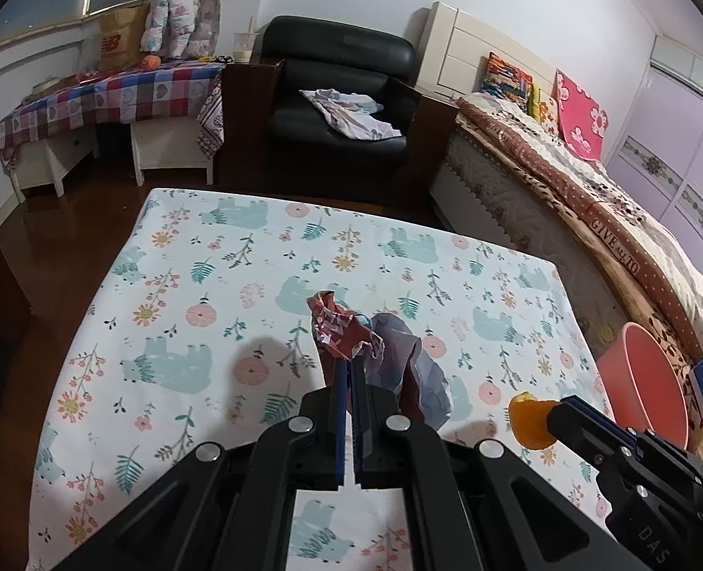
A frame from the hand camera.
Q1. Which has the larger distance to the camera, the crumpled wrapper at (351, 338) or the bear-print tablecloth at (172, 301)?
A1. bear-print tablecloth

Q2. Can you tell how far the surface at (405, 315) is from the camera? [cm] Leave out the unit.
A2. 24.7

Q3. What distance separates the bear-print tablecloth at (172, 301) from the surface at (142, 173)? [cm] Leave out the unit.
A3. 127.6

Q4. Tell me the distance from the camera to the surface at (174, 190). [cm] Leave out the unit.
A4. 26.8

